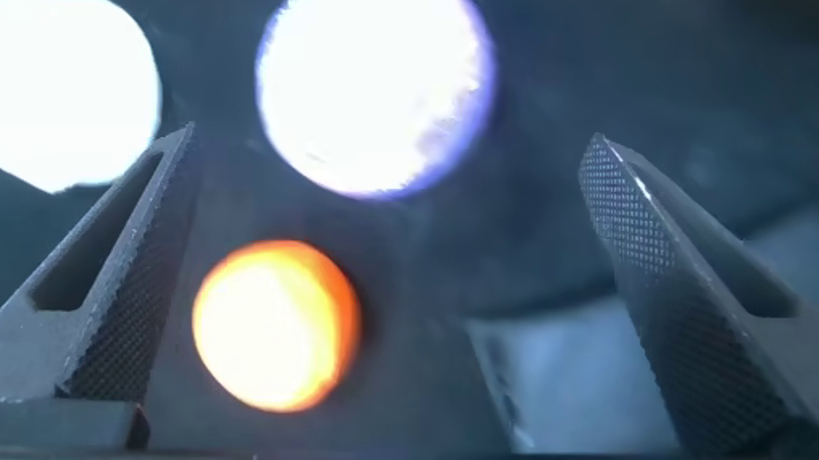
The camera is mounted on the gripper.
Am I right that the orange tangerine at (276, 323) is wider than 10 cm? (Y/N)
N
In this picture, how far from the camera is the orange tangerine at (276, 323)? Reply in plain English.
The photo places the orange tangerine at (276, 323) at a depth of 22.7 cm.
